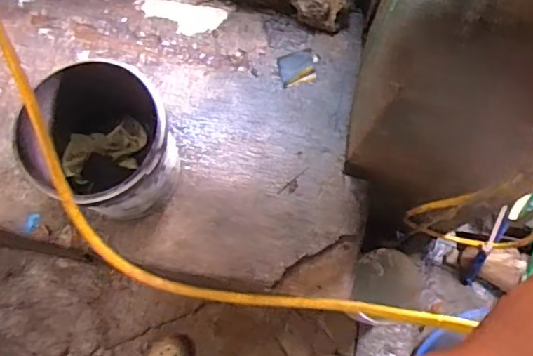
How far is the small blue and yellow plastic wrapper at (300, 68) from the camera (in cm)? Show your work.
Endpoints: (277, 69), (319, 59)
Physical size ≈ 8.7 cm
Size in pixels = sqrt((319 - 277)^2 + (69 - 59)^2) = 43 px
Focal length ≈ 540 px
Distance from the camera = focal length * physical size / size in pixels = 540 * 8.7 / 43 = 109.3 cm
